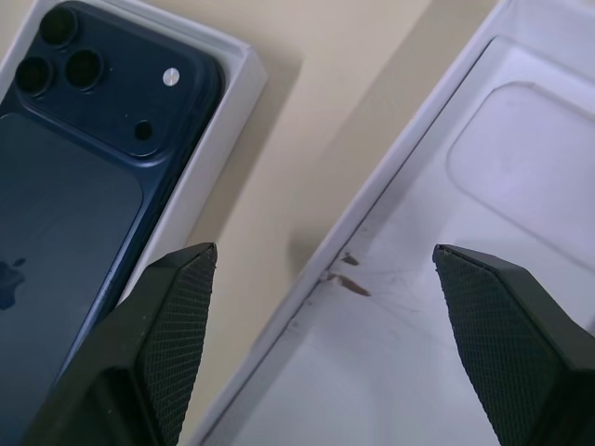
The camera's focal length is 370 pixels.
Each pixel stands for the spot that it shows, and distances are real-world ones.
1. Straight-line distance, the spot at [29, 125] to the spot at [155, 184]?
about 5.7 centimeters
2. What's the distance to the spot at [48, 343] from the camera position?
about 12.0 centimeters
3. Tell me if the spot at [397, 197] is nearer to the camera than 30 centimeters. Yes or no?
yes
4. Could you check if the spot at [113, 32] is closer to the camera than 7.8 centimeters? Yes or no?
no
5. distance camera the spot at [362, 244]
about 12.4 centimeters
